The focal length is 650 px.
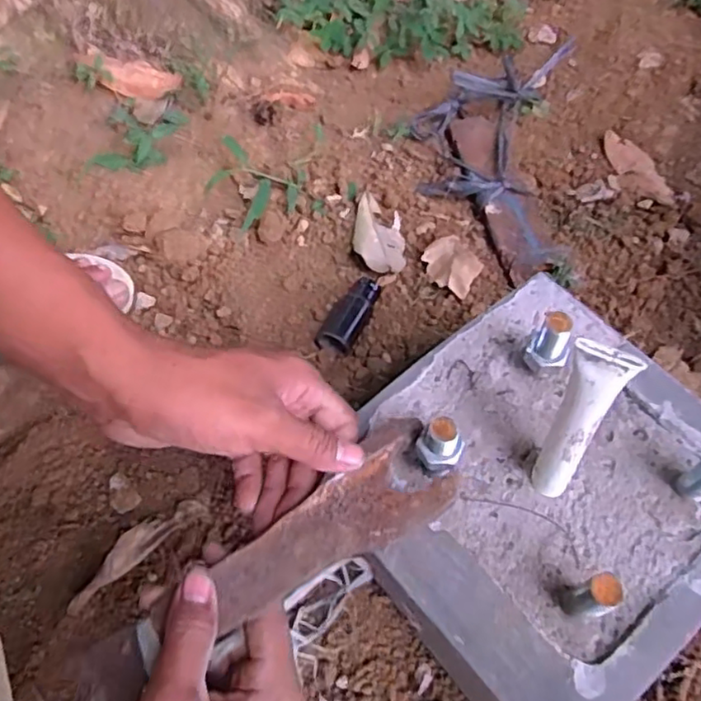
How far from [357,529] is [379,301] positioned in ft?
0.95

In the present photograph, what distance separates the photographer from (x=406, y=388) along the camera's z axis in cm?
40.4

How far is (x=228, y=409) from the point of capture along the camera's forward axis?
12.00 inches

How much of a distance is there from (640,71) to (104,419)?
2.335ft

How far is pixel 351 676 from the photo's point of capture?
418mm

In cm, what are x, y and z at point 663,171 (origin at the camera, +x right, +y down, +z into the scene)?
(32.5, -18.5, 67.3)

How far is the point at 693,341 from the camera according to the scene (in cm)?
55.7

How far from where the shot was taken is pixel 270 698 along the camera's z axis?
11.77 inches

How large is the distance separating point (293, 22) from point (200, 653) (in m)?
0.77

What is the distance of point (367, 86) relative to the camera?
792 mm

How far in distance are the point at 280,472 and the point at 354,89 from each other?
57.4 cm

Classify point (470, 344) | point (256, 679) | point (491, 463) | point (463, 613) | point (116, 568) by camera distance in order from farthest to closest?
point (116, 568)
point (470, 344)
point (491, 463)
point (463, 613)
point (256, 679)

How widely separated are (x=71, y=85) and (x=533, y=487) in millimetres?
649

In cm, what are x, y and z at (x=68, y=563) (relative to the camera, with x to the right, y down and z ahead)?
(-20.4, 15.4, 46.7)

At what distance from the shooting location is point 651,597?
0.34 m

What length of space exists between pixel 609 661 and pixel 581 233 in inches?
16.76

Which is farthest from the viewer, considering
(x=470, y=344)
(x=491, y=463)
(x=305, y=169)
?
(x=305, y=169)

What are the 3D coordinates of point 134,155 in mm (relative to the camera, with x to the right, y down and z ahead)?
(-222, -201, 668)

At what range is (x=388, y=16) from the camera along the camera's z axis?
81.7 centimetres

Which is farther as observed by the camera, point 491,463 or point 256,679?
point 491,463

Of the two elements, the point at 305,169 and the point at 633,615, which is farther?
the point at 305,169

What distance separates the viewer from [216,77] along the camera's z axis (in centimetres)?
73.9

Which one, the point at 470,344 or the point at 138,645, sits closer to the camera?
the point at 138,645
